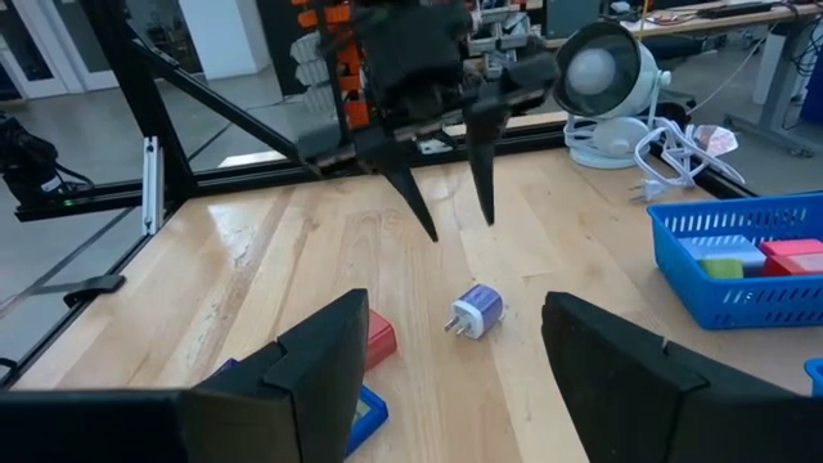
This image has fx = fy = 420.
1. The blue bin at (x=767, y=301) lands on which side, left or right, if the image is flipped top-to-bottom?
Right.
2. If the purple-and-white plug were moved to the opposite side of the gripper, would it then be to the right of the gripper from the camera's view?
No.
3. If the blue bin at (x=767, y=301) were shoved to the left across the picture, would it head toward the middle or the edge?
The middle.
